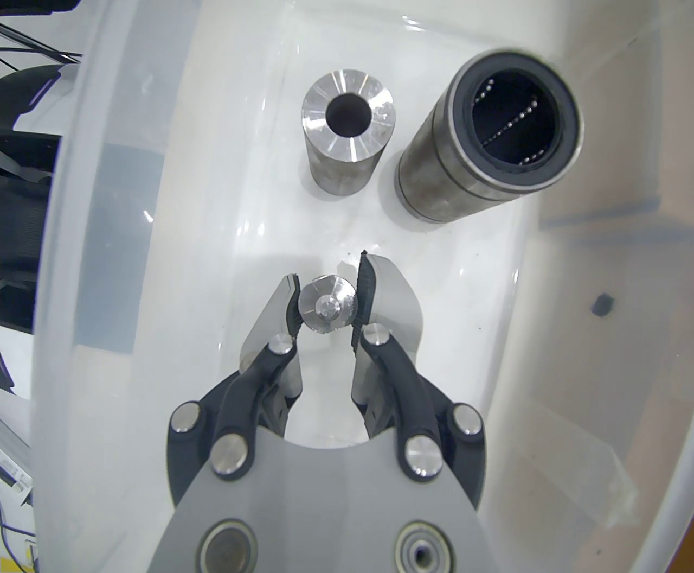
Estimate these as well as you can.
Q: Compute the depth of pixel x=225, y=109 in camera coordinates. Roughly is fine. Write numbers in words.
A: Fifteen centimetres
Q: How far does the camera sit from the linear ball bearing at pixel x=488, y=136? Roughly is fine. Write numbers in words.
A: Eleven centimetres
Q: Can you tell how far pixel x=140, y=50 is from the camera? Roughly is fine. Write numbers in words.
A: Fourteen centimetres
Q: Pixel x=301, y=158 — depth? Roughly is fine. Write numbers in words.
A: Fifteen centimetres
Q: Please report the distance between the lens and pixel x=206, y=356. Roughly is fine. Write numbers in words.
A: Sixteen centimetres
Q: Range to pixel x=601, y=77? Roughly is fine. Write numbers in words.
A: Twelve centimetres
Q: Looking at this photo, what's the depth of pixel x=194, y=278? Roughly is fine. Write numbers in words.
A: Fifteen centimetres
